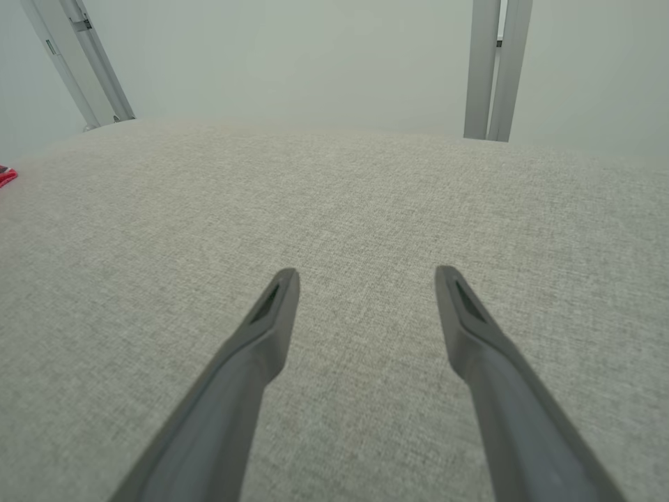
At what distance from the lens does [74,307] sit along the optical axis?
178 millimetres

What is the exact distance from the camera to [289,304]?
0.097 m

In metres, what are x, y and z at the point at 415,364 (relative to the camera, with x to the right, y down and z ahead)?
(0.029, 0.041, 0.122)

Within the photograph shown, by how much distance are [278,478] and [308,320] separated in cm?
5.8

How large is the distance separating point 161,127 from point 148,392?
1.237 ft

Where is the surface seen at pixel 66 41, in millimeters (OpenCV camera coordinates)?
(-695, -544, 901)

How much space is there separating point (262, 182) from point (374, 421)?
0.615ft

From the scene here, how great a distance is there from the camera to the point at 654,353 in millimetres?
110

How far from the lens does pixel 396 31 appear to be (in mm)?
538

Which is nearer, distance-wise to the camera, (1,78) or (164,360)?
(164,360)

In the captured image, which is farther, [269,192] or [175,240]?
[269,192]

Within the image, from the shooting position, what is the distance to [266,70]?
71.5 cm

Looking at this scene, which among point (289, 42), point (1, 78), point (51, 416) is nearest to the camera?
point (51, 416)

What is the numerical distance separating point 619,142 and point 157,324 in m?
0.601

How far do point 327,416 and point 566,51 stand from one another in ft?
1.797

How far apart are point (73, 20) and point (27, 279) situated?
41.52 inches

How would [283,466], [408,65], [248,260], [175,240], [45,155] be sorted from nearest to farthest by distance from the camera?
[283,466], [248,260], [175,240], [45,155], [408,65]

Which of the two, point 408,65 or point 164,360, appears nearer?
point 164,360

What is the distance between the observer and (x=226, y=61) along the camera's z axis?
2.470ft

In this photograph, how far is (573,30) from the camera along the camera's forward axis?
16.33 inches

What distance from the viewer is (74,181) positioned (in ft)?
1.030

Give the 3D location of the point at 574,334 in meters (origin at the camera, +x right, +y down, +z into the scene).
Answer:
(0.088, 0.031, 0.120)

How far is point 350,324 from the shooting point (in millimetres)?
140
